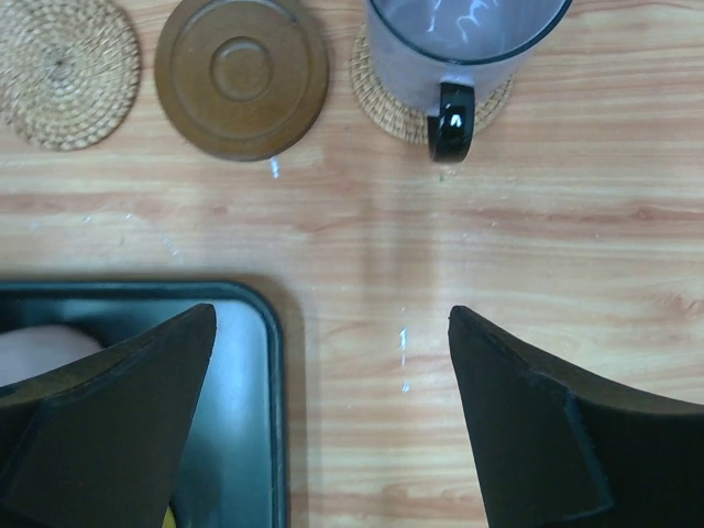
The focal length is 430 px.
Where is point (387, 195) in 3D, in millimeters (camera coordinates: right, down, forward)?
(24, -41, 269)

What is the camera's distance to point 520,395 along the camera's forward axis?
89 millimetres

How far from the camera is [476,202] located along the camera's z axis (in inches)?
10.42

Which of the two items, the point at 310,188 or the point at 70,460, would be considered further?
the point at 310,188

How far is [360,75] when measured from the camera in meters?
0.260

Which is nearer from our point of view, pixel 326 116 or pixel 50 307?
pixel 326 116

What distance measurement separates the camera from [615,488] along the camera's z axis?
0.199 ft

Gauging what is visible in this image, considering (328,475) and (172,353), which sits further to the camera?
(328,475)

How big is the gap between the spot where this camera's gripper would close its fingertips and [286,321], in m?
0.135

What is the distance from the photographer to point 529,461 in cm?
8.5

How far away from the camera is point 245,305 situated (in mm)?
279

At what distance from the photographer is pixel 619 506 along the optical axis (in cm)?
6.1

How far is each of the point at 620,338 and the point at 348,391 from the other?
0.174m

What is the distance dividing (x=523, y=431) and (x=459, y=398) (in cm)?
19.6

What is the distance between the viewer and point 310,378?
28.0cm

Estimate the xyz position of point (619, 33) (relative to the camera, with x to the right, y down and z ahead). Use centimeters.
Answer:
(16.1, -13.6, 25.2)

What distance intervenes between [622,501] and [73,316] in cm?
32.2

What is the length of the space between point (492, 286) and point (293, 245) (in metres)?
0.128

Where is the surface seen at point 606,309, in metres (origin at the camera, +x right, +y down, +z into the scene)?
(0.159, 0.030, 0.262)

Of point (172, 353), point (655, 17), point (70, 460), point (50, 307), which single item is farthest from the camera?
point (50, 307)

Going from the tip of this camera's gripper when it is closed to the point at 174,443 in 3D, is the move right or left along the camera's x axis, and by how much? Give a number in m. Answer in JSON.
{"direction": "left", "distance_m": 0.041}

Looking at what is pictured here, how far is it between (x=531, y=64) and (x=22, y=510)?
29.6cm

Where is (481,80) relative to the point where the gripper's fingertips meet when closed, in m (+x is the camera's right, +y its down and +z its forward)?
(0.063, -0.097, 0.034)

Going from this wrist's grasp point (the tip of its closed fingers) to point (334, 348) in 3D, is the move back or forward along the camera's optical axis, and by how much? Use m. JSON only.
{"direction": "forward", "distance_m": 0.128}

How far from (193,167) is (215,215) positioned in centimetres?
3.4

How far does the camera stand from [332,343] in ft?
0.909

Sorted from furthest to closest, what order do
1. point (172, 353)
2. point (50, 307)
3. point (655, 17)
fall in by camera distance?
point (50, 307) > point (655, 17) > point (172, 353)
